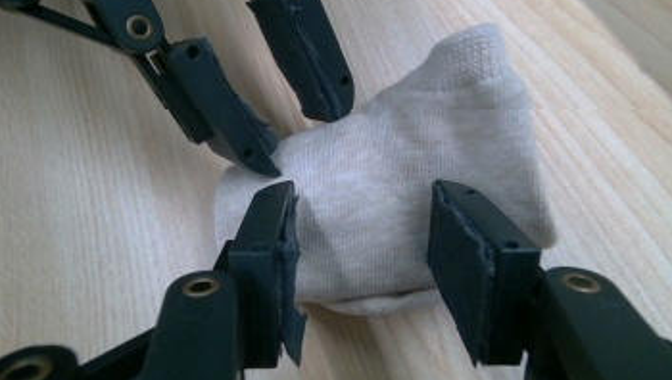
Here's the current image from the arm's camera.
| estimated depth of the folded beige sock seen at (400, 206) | 105 mm |
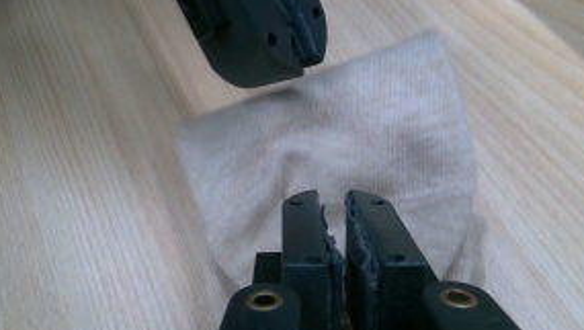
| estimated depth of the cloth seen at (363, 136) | 107 mm |
